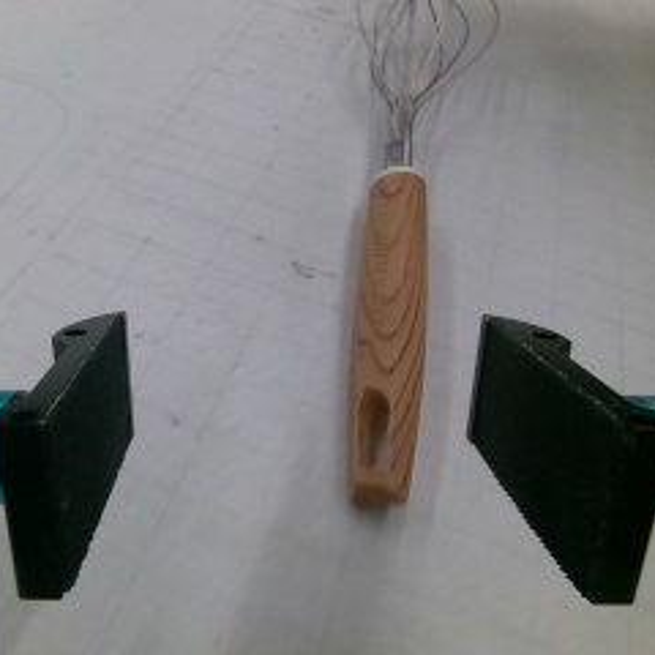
Q: Quick check: width of the wooden handle? A rough figure will do.
A: 2 centimetres
Q: Between the whisk near x=424, y=47 and the wooden handle near x=388, y=361, what's the distance? A rough figure will do.
A: 23 centimetres
Q: Of the wooden handle and the whisk, which sits deeper in the scene?
A: the whisk
